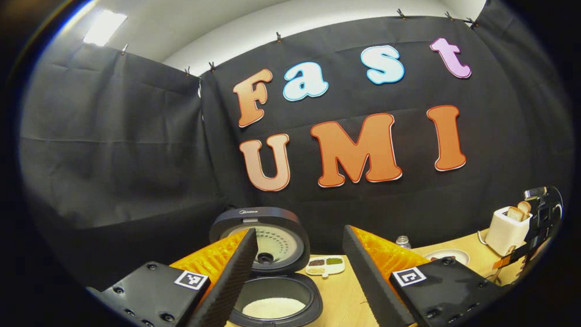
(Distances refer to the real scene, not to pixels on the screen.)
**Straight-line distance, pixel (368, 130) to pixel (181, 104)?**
109.3 centimetres.

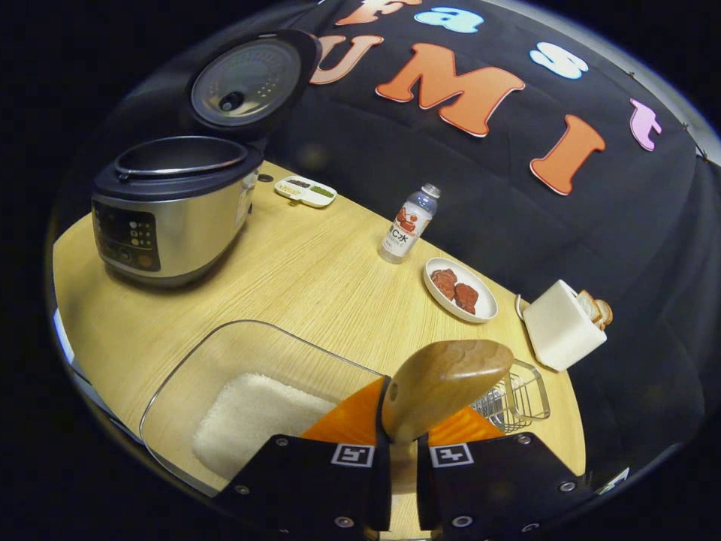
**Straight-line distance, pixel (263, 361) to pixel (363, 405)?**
12.0 centimetres.

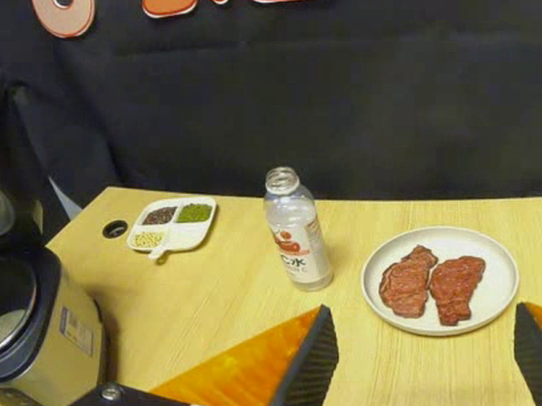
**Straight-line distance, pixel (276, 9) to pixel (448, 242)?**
46.3 centimetres.

